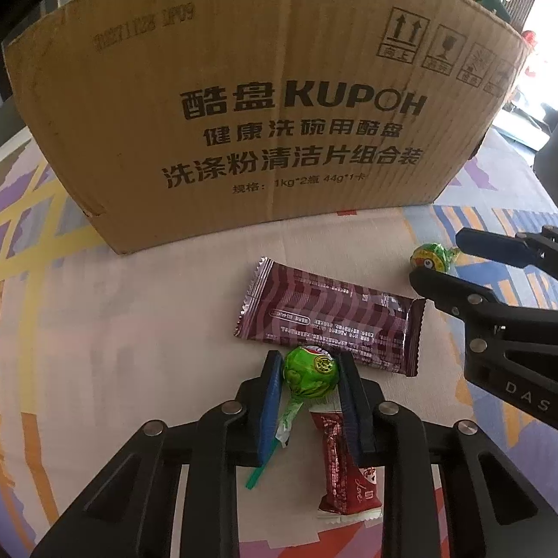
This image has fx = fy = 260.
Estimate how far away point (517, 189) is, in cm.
22.8
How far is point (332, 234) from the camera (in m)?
0.160
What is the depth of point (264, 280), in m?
0.137
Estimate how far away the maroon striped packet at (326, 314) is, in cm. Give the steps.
Physical span ≈ 9.5 cm
Edges: (245, 295), (419, 336)
Span in pixels = √((419 - 245)² + (336 - 295)²) = 179 px
Depth = focal length × physical span / span in pixels = 260 × 9.5 / 179 = 13.8 cm
